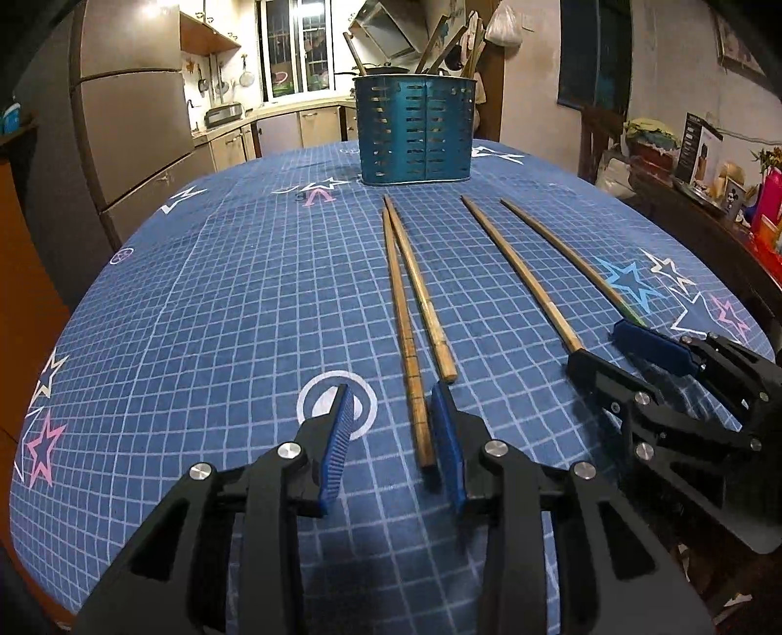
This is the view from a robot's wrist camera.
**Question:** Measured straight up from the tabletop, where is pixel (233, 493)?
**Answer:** Its height is 4.5 cm.

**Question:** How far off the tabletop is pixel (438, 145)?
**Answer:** Its height is 4.9 cm.

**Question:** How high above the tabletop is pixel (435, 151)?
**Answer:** Its height is 4.0 cm.

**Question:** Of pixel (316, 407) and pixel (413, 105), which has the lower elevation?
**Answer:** Pixel (316, 407) is lower.

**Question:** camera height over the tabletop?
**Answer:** It's 11.5 cm up.

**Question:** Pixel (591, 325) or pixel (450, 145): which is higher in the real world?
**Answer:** It's pixel (450, 145).

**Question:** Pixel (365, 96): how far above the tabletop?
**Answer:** It's 11.4 cm up.

